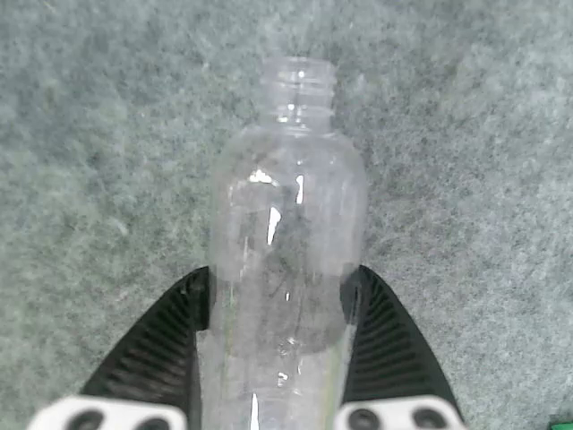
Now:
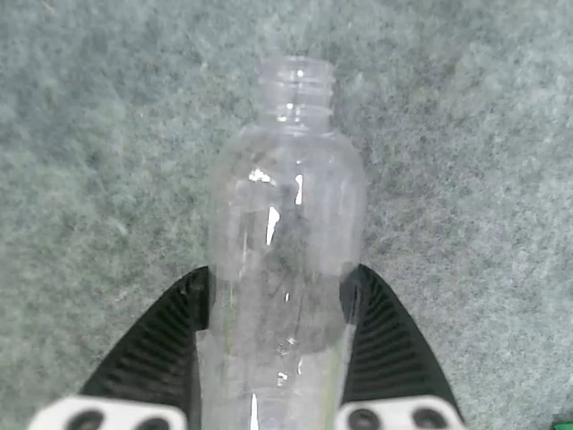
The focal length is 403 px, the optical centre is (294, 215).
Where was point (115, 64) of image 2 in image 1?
[117, 65]
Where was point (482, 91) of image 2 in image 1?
[483, 93]
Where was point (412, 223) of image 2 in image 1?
[412, 224]
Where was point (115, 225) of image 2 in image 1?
[115, 225]
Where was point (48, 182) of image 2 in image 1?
[49, 182]
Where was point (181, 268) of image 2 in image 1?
[181, 268]
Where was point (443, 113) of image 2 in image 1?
[444, 114]
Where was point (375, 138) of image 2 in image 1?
[376, 139]
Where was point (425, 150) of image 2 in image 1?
[426, 151]
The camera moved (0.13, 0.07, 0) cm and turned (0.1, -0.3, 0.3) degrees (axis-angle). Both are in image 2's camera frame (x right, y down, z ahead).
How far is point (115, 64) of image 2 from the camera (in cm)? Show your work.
Match in image 1: (117, 65)
Lens distortion: small
Without the rotation = (117, 65) rotated by (-0.1, 0.3, -0.3) degrees = (119, 67)
Parallax in x = 119 - 115 = 4 px, too small to triangulate
Estimated depth: about 12.1 cm
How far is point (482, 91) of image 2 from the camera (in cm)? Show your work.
Match in image 1: (483, 93)
Lens distortion: small
Without the rotation = (483, 93) rotated by (-0.1, 0.3, -0.3) degrees = (485, 92)
Parallax in x = 485 - 482 = 3 px, too small to triangulate
Estimated depth: about 14.4 cm
